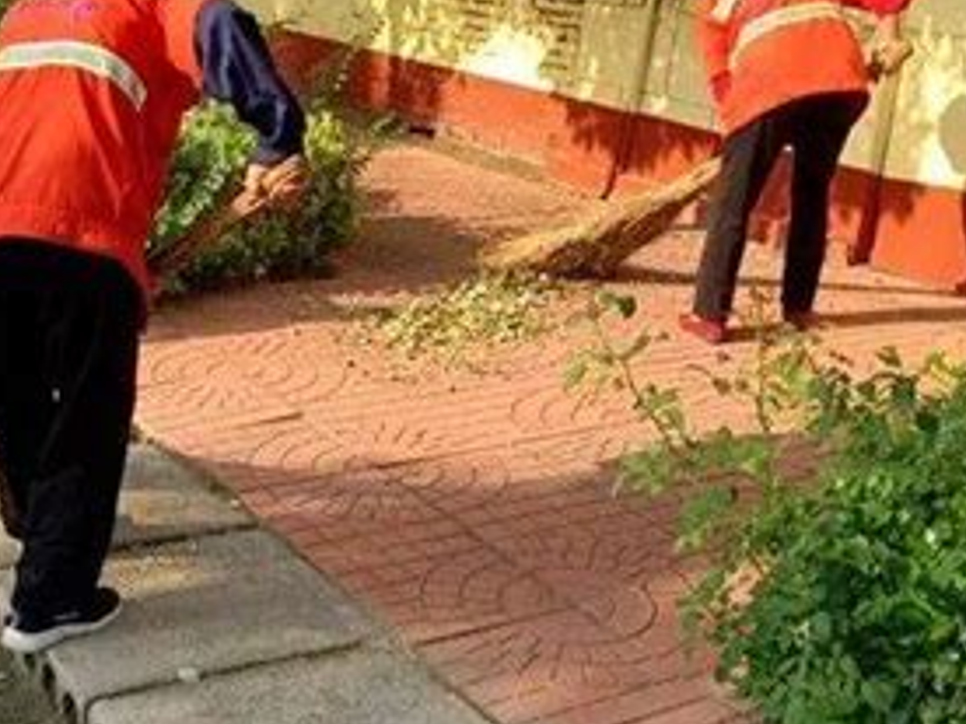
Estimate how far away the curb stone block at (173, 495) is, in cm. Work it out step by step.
Endpoints: (116, 515), (250, 515)
Physical size ≈ 36.1 cm
Size in pixels = 250 - 116 = 134 px
Focal length ≈ 1640 px
Distance = focal length · physical size / size in pixels = 1640 · 36.1 / 134 = 441.8 cm
